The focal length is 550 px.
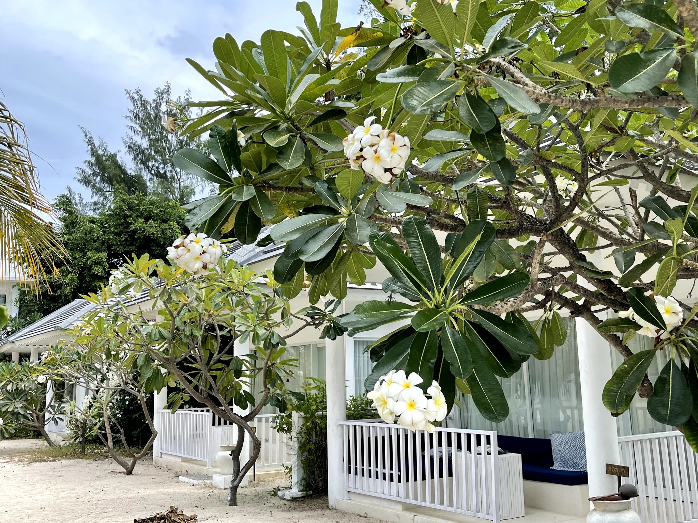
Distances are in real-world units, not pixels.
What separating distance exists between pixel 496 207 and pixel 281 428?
21.4 feet

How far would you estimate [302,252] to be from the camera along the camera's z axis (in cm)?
133

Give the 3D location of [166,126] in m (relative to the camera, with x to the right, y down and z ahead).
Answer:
(-0.82, -0.60, 2.45)

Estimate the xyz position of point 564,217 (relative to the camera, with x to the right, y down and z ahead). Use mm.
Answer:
(686, -140, 1743)

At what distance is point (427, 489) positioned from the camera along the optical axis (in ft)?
18.4

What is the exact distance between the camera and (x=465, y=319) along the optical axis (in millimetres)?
1311

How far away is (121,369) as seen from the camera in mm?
10375

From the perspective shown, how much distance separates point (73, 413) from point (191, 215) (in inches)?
566

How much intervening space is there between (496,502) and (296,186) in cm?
432

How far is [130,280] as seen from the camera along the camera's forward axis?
233 inches

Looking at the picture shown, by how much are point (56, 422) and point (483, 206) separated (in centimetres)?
1621

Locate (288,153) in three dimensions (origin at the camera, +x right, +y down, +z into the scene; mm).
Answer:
(-168, -298, 1508)

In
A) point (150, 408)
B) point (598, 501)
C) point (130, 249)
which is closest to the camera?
point (598, 501)

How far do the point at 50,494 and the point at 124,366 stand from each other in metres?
2.28

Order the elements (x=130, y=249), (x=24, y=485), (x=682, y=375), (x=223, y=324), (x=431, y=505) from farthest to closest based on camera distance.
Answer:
(x=130, y=249) > (x=24, y=485) > (x=223, y=324) > (x=431, y=505) > (x=682, y=375)

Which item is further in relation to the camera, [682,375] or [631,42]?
[631,42]

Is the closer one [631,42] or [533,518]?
[631,42]

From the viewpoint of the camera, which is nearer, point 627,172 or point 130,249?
point 627,172

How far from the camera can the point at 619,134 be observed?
2.06 m

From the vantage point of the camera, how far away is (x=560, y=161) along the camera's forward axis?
244 centimetres

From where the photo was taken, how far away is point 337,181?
1436 mm

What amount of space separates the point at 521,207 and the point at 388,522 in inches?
162

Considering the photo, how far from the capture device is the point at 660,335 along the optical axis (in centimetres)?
142
